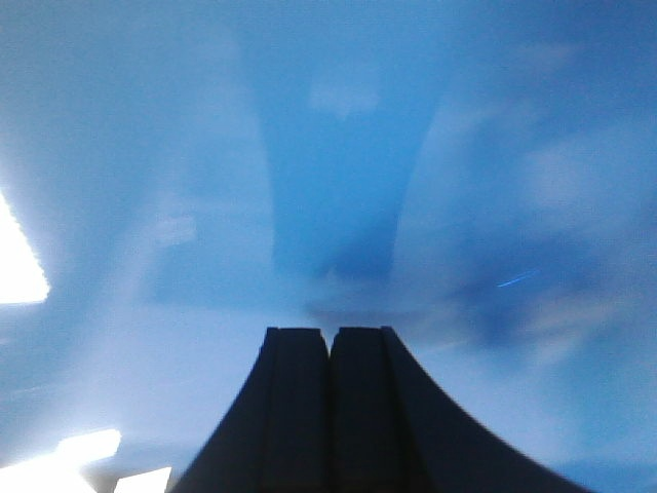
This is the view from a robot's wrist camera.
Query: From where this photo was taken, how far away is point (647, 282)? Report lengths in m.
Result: approx. 0.134 metres
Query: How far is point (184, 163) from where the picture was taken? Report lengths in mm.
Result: approx. 115 millimetres
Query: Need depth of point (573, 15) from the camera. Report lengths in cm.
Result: approx. 9.9 centimetres
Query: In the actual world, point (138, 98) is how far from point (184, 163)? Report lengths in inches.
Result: approx. 0.7 inches
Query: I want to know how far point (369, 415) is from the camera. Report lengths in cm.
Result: approx. 8.3 centimetres
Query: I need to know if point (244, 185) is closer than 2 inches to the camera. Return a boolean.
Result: false
